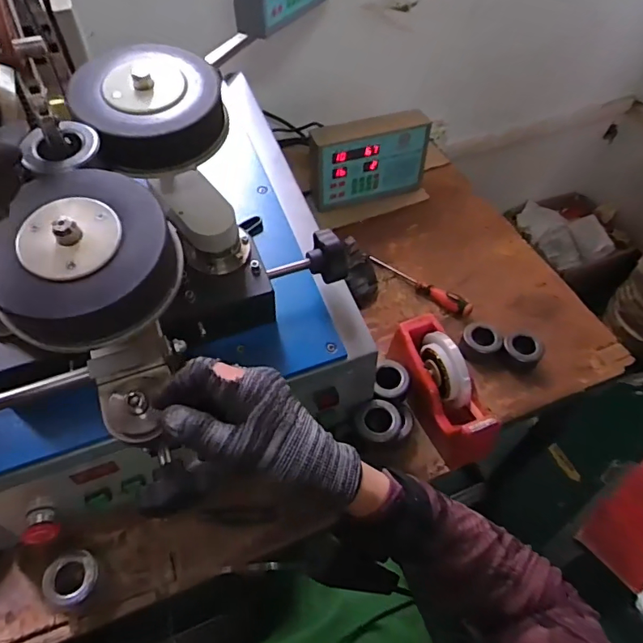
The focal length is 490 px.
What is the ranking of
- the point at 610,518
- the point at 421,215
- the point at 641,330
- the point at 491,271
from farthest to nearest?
the point at 641,330
the point at 421,215
the point at 491,271
the point at 610,518

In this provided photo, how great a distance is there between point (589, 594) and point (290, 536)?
368 millimetres

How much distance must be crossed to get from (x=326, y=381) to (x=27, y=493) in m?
0.372

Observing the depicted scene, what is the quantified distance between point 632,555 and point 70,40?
2.844ft

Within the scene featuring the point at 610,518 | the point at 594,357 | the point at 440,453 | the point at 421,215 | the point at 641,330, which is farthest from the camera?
the point at 641,330

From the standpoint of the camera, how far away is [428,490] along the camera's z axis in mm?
364

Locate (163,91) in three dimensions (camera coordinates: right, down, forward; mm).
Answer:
(-141, -205, 433)

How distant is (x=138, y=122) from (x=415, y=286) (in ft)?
1.792

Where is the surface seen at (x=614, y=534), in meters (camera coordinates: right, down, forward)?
(0.340, 0.247, 0.564)

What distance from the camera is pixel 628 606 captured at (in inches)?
21.10

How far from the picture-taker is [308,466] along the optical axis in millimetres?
320

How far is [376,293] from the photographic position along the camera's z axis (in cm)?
86.0

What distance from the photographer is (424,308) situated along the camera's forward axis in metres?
0.845

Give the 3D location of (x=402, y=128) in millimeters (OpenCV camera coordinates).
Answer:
(146, -349, 877)

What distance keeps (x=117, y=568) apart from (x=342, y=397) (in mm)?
346

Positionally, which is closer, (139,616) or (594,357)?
(594,357)

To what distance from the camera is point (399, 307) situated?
2.711 ft

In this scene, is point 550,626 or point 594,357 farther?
point 594,357

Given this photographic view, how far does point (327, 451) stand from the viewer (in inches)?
13.06

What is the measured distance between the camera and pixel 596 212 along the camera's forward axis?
1.596 metres

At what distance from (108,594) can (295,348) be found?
0.370 m

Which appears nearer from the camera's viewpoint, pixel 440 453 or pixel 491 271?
pixel 440 453

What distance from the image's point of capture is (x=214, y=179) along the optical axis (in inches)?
26.90
